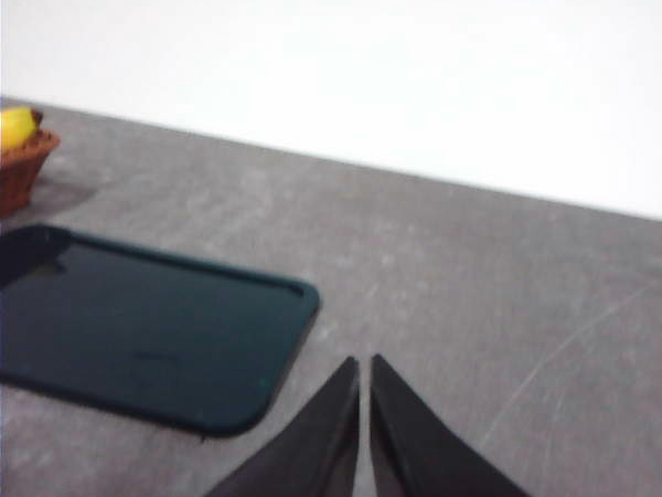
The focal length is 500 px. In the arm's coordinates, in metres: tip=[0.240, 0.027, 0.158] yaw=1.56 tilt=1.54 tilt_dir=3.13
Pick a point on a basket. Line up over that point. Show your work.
Basket: at (20, 165)
Where the gripper would land: below the picture
Gap right in the picture ≈ -0.294 m
Gap up in the picture ≈ 0.327 m
Picture right, in the arm's axes = (cos(yaw), sin(yaw)) = (cos(1.56), sin(1.56)) = (0.011, 1.000)
Picture up, in the arm's axes = (-sin(yaw), cos(yaw)) = (-1.000, 0.011)
Move = gap right × picture right + gap up × picture up = -0.294 × (0.011, 1.000) + 0.327 × (-1.000, 0.011) = (-0.330, -0.290) m
New position = tip + move = (0.240, 0.027) + (-0.330, -0.290) = (-0.090, -0.263) m
Distance to move = √((-0.330)² + (-0.290)²) = 0.439 m
Lined up before the move (within 0.02 m)? 0.439 ≥ 0.02, so no
